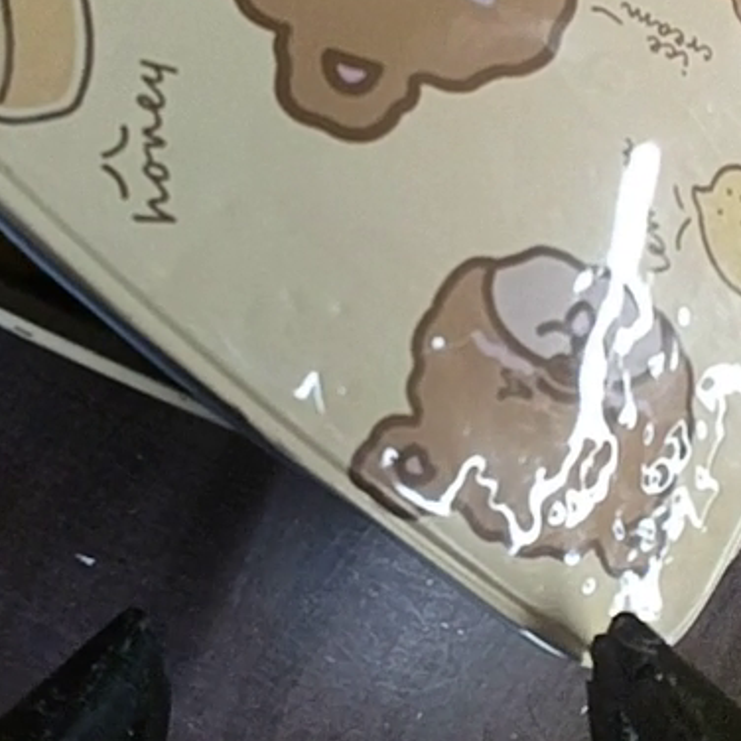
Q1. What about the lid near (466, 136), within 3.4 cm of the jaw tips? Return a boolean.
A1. False

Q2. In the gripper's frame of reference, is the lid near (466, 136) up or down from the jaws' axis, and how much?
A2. Up 6.9 cm

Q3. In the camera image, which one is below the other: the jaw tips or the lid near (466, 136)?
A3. The jaw tips

